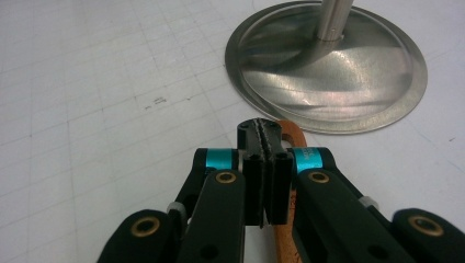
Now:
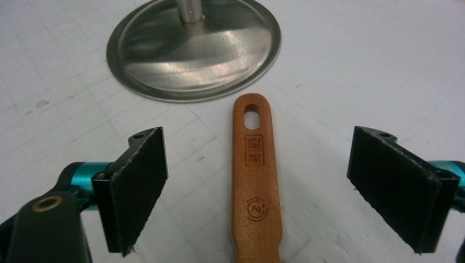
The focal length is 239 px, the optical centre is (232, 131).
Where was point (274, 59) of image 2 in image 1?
[418, 99]
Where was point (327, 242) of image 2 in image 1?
out of view
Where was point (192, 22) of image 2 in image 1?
[326, 40]
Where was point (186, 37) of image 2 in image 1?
[316, 56]
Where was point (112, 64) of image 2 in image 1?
[230, 70]
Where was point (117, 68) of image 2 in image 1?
[235, 75]
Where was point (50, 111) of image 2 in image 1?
[167, 110]
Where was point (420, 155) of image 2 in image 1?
out of view
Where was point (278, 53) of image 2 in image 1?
[422, 91]
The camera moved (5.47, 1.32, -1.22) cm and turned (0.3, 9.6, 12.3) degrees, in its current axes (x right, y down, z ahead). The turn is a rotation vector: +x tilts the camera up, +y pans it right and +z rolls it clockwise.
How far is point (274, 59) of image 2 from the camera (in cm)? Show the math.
In image 1: (418, 99)
Lens distortion: small
Corrected for the turn = (418, 99) rotated by (-0.3, -9.6, -12.3) degrees = (351, 73)
Parallax in x = 351 − 274 = 77 px
Pixels from centre = 351 − 232 = 119 px
Depth = (focal length × move right − pixels from centre × move ahead) ÷ parallax = (239 × 5.47 − 119 × (-1.22)) ÷ 77 = (1307.33 − (-145.18)) ÷ 77 = 1452.51 ÷ 77 = 18.9 cm
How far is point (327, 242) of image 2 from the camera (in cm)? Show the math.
In image 1: out of view, so can't triangulate
Estimated depth ≈ 11.5 cm
